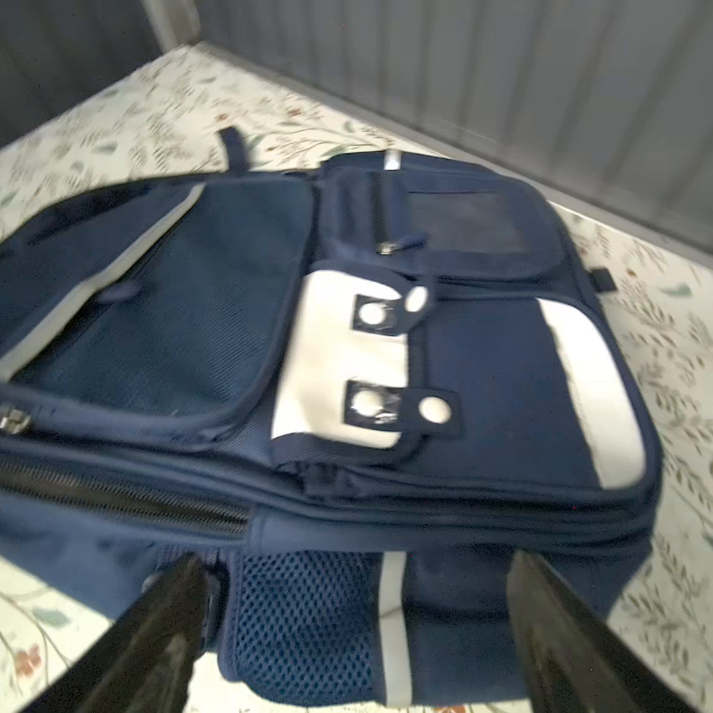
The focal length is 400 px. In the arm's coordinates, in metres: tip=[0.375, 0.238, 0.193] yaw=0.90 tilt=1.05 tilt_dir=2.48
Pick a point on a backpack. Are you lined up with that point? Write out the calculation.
Backpack: at (296, 375)
Where the gripper would land if it went straight down: (372, 606)
Offset right in the picture ≈ -0.039 m
Offset up in the picture ≈ 0.093 m
Picture right, in the arm's axes = (cos(yaw), sin(yaw)) = (cos(0.90), sin(0.90)) = (0.622, 0.783)
Picture up, in the arm's axes = (-sin(yaw), cos(yaw)) = (-0.783, 0.622)
Move = offset right * picture right + offset up * picture up = -0.039 * (0.622, 0.783) + 0.093 * (-0.783, 0.622) = (-0.097, 0.027) m
Goal = tip + move = (0.375, 0.238) + (-0.097, 0.027) = (0.278, 0.265) m
Length of the move = sqrt((-0.097)^2 + 0.027^2) = 0.101 m
Lined up (within 0.02 m)? 0.101 >= 0.02, so no
